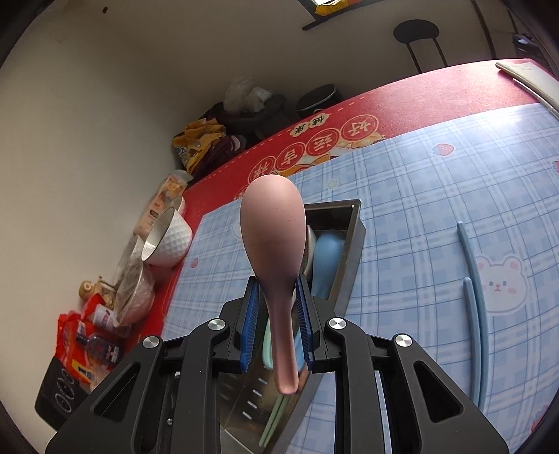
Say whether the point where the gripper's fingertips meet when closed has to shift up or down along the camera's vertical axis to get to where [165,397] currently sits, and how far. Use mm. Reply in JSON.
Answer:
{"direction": "down", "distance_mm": 22}

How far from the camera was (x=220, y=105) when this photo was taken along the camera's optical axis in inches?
38.87

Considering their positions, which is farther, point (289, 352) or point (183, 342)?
point (289, 352)

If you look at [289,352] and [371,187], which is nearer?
[289,352]

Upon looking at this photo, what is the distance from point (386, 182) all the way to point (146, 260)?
1.542ft

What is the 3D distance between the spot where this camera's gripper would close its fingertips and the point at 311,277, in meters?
0.08

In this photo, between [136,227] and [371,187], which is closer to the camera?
[371,187]

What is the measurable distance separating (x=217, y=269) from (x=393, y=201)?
0.28 metres

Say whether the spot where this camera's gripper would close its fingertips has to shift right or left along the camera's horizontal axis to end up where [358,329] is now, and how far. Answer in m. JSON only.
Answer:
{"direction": "right", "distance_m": 0.030}

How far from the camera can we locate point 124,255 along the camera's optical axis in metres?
0.61

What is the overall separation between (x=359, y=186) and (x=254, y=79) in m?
1.07

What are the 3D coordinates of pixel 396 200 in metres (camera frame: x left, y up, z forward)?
(-0.129, 0.034, 0.204)

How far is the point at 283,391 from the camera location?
9.0 centimetres

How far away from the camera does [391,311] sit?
15.2 centimetres

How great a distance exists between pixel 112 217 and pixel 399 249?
0.87 meters

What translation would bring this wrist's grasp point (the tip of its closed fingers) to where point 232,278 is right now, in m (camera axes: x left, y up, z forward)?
(0.063, -0.030, 0.176)

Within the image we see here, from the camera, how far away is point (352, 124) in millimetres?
332

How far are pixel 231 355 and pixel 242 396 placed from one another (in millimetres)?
180

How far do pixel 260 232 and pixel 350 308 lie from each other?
123 mm

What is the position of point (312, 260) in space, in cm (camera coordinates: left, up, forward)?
(-3.5, -2.6, 20.4)

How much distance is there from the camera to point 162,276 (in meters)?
0.49

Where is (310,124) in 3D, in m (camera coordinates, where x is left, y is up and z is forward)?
(-0.076, 0.236, 0.426)

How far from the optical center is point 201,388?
0.05 meters

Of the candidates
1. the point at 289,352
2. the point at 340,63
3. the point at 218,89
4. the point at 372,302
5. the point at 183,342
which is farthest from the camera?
the point at 218,89

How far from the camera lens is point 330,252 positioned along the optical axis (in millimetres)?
193

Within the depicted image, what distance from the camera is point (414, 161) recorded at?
211mm

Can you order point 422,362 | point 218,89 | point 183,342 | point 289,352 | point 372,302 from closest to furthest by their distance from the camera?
point 422,362 < point 183,342 < point 289,352 < point 372,302 < point 218,89
